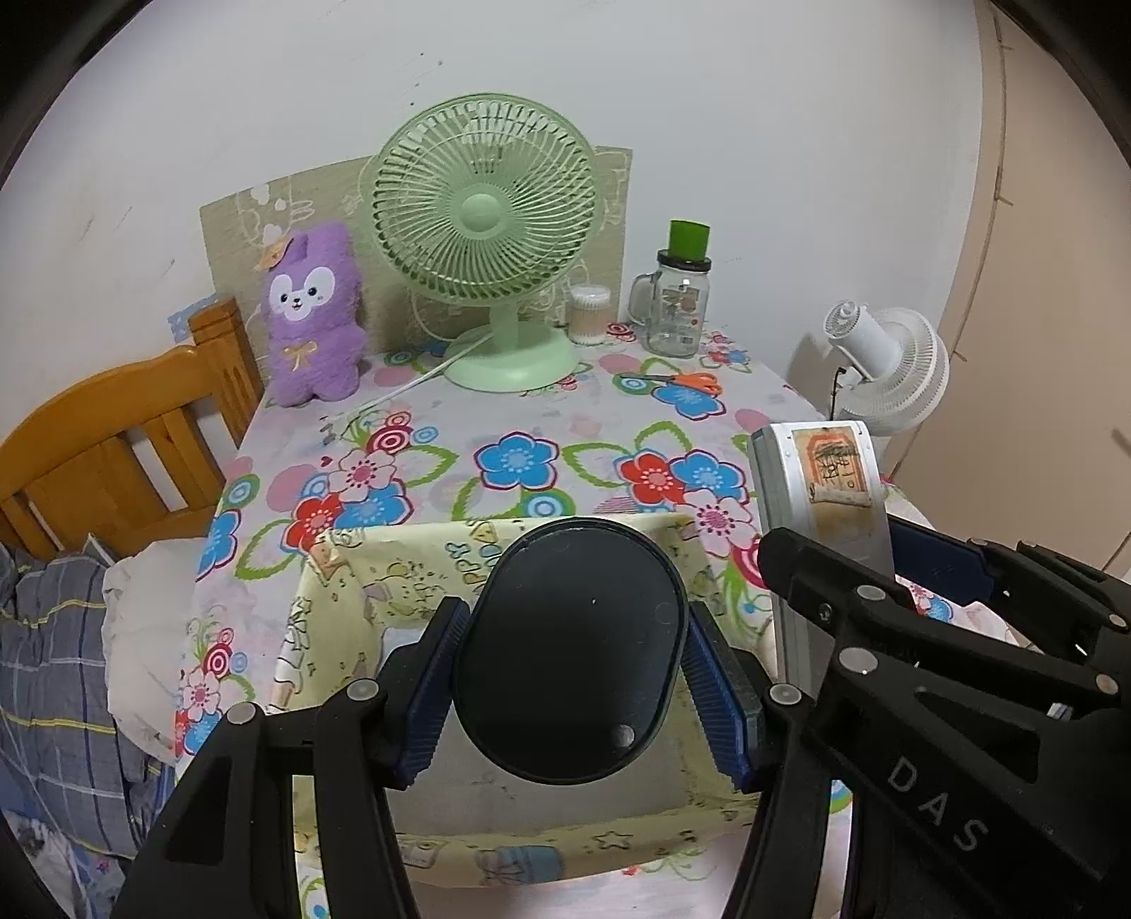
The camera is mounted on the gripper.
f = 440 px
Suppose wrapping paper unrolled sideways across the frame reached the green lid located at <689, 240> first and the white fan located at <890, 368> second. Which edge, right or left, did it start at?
left
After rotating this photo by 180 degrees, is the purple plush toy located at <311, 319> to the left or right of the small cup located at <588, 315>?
right
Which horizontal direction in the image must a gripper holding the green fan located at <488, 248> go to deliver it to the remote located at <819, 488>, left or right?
right
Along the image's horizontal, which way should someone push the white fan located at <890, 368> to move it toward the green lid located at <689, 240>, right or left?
left
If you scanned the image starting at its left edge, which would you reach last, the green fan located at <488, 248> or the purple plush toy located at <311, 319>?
the green fan
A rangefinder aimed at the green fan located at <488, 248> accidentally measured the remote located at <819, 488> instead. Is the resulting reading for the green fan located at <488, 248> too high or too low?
too low
